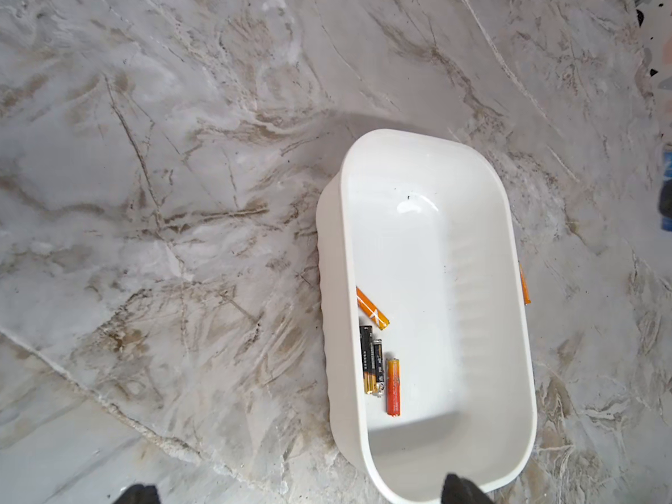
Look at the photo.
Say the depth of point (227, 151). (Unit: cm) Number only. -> 29.7
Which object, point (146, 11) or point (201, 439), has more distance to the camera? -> point (146, 11)
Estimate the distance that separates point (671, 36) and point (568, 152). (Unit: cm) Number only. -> 35.9
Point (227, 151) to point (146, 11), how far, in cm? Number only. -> 11.2
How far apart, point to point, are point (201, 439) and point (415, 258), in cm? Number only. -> 23.3
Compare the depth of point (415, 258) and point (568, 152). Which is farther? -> point (568, 152)
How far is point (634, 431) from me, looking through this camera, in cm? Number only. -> 48.7
